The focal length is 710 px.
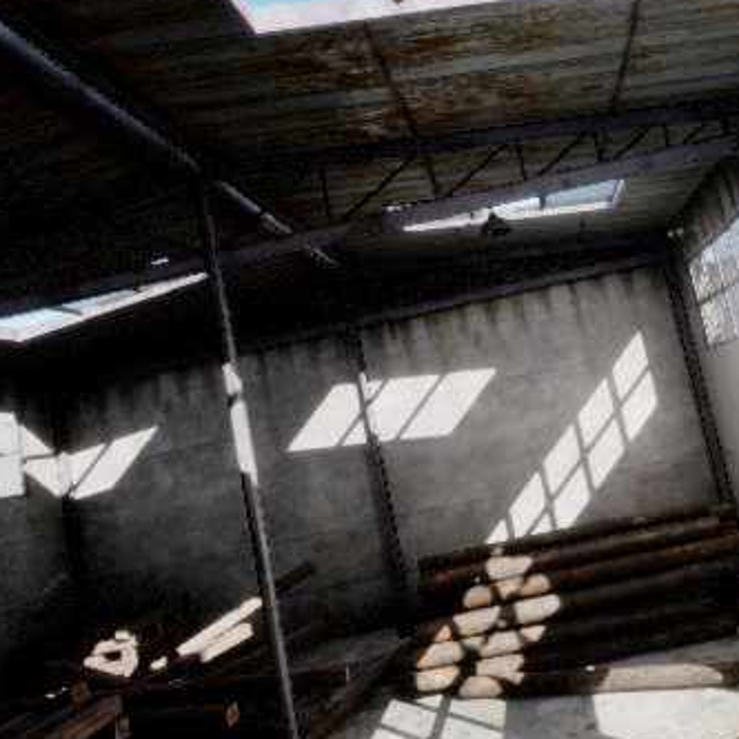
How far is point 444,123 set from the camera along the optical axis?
30.7 feet

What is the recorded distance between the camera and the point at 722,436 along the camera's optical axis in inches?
600

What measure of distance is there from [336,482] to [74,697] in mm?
8178

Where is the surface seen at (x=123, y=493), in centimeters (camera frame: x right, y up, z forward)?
(-590, -302, 1929)

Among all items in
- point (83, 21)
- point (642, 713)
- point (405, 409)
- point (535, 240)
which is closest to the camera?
point (83, 21)

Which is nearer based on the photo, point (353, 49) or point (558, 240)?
point (353, 49)

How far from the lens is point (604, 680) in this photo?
10.5 m

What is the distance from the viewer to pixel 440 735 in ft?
35.4

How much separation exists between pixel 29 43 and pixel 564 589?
36.2 ft

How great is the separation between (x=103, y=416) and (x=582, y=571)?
1285 centimetres

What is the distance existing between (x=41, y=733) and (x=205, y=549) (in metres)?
9.68

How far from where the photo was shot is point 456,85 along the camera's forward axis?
27.1ft

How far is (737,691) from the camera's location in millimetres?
9391

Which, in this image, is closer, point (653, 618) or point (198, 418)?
point (653, 618)

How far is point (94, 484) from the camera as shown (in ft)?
63.9

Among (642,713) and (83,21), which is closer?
(83,21)

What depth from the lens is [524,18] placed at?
6845mm

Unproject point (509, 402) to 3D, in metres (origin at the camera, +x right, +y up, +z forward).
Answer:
(3.50, -0.79, 17.09)

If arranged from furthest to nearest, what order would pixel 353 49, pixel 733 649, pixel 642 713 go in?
pixel 733 649 > pixel 642 713 > pixel 353 49

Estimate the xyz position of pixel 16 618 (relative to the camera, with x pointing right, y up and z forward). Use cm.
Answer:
(-740, -531, 1738)

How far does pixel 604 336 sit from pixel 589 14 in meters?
10.8

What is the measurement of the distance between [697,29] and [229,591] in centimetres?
1607

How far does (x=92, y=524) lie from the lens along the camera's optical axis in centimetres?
1943
